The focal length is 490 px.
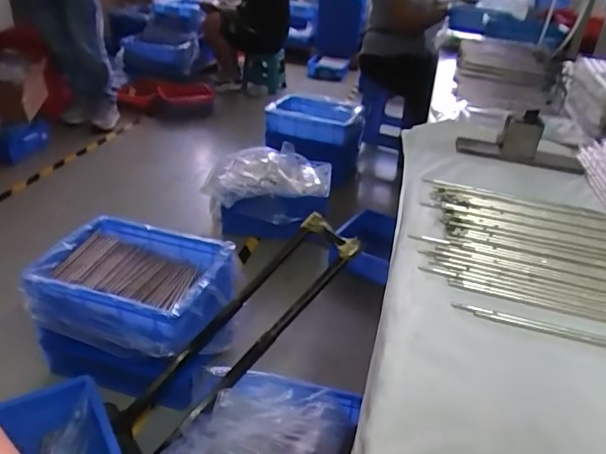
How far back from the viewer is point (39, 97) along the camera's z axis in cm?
195.2

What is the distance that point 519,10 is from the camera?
1868mm

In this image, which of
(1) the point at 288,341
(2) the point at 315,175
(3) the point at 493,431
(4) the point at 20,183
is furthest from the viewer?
(4) the point at 20,183

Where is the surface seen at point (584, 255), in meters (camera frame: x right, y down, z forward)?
(0.324, 0.033, 0.551)

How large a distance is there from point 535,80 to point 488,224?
29.61 inches

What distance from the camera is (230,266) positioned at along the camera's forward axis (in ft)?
4.00

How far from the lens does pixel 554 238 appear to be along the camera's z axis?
1.858ft

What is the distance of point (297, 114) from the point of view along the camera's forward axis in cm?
201.0

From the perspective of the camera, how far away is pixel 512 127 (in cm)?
79.3

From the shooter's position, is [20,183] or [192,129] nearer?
[20,183]

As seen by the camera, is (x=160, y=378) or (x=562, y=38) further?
(x=562, y=38)

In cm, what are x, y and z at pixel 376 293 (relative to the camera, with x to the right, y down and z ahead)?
(24.5, 22.0, 161.5)

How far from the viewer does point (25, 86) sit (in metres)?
1.90

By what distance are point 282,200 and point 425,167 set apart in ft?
3.30

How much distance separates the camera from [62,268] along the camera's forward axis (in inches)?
48.86

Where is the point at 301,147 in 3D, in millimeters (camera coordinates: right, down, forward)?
(-4, -340, 2122)

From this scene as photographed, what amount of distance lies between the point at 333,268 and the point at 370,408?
0.72 metres

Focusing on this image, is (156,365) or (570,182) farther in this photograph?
(156,365)

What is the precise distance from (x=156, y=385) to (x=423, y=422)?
963 mm

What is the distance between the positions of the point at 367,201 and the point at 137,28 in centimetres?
146.3

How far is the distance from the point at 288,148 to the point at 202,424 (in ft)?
3.65

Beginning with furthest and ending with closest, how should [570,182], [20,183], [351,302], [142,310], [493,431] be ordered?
1. [20,183]
2. [351,302]
3. [142,310]
4. [570,182]
5. [493,431]

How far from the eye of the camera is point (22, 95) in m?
1.81
